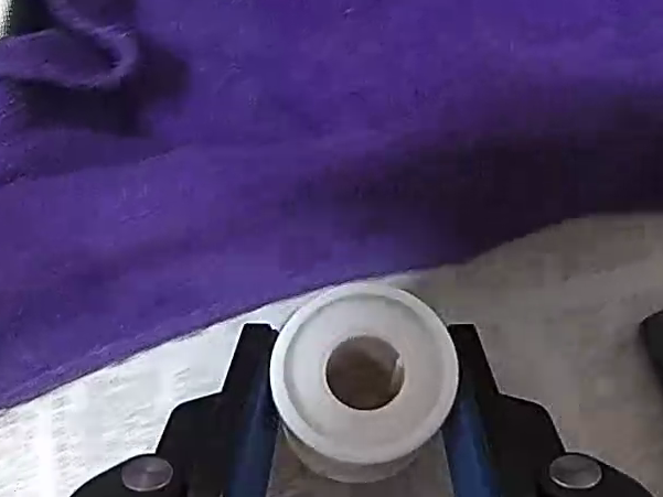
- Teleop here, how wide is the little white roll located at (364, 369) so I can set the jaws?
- Approximately 0.028 meters
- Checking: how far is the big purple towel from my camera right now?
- Approximately 0.177 meters
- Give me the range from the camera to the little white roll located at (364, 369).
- Approximately 0.105 meters
